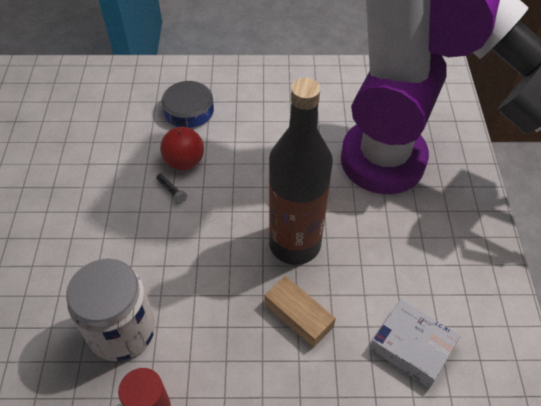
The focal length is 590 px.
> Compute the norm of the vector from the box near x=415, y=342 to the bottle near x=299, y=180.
Approx. 25.5 centimeters
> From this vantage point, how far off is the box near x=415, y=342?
Approx. 74.1 centimeters
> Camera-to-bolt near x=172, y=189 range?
Approx. 89.6 centimeters
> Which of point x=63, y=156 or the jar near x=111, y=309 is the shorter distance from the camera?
The jar near x=111, y=309
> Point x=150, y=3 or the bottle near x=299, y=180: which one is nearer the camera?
The bottle near x=299, y=180
